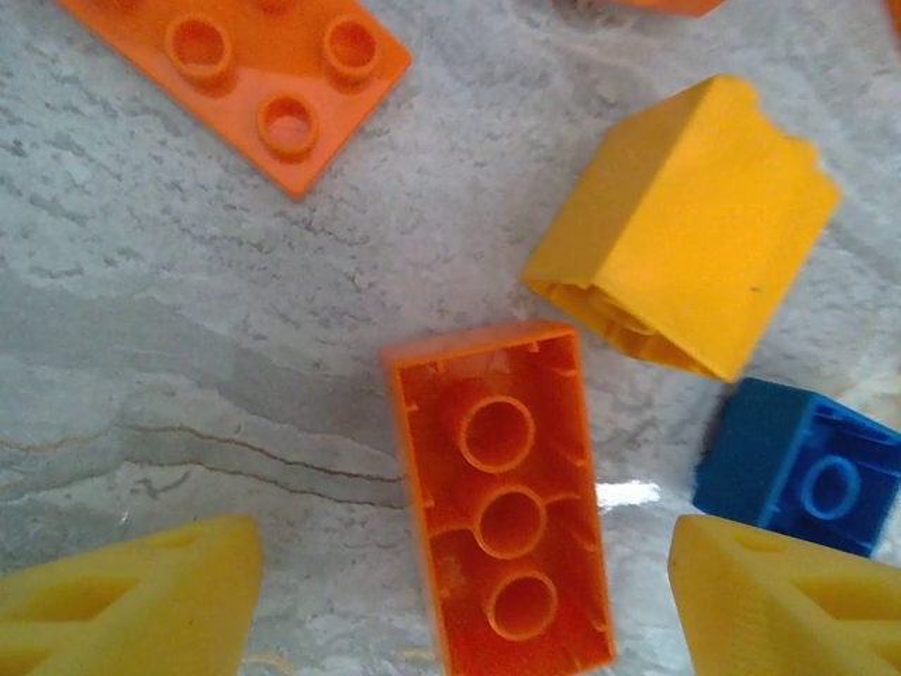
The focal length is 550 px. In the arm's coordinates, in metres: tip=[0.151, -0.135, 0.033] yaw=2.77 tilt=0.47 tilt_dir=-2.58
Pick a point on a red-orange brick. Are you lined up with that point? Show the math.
Red-orange brick: at (500, 509)
Spot straight below the gripper: (462, 543)
Error right in the picture ≈ 0.010 m
Error up in the picture ≈ 0.003 m
Picture right, in the arm's axes = (cos(yaw), sin(yaw)) = (cos(2.77), sin(2.77)) = (-0.932, 0.363)
Picture up, in the arm's axes = (-sin(yaw), cos(yaw)) = (-0.363, -0.932)
Move = error right × picture right + error up × picture up = 0.010 × (-0.932, 0.363) + 0.003 × (-0.363, -0.932) = (-0.010, 0.001) m
Target = tip + move = (0.151, -0.135) + (-0.010, 0.001) = (0.141, -0.134) m
Distance to move = √((-0.010)² + 0.001²) = 0.010 m
Lined up (within 0.02 m)? 0.010 < 0.02, so yes
